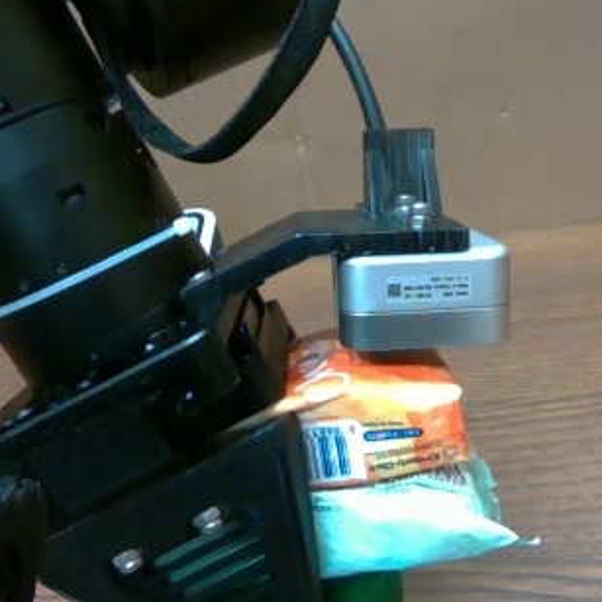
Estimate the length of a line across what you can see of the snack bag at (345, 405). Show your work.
True size ≈ 3.8 cm
Edges: (334, 339), (360, 483)
Apparent size = √((360 − 334)² + (483 − 339)²) = 146 px
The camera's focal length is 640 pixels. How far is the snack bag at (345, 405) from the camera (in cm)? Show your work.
Depth = focal length × true size / apparent size = 640 × 3.8 / 146 = 16.7 cm
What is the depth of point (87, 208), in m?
0.143
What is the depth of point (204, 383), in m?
0.128
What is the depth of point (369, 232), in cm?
15.0
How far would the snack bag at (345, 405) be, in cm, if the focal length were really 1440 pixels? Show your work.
Depth = focal length × true size / apparent size = 1440 × 3.8 / 146 = 37.5 cm
